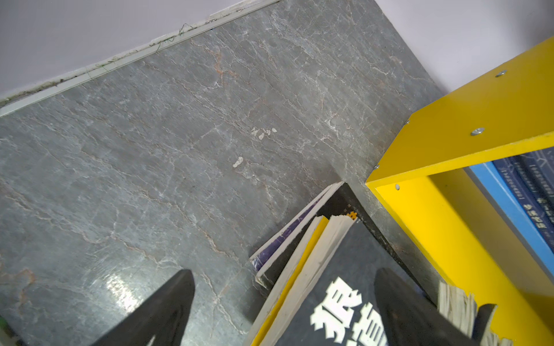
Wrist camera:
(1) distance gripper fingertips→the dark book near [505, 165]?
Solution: roughly 0.233 metres
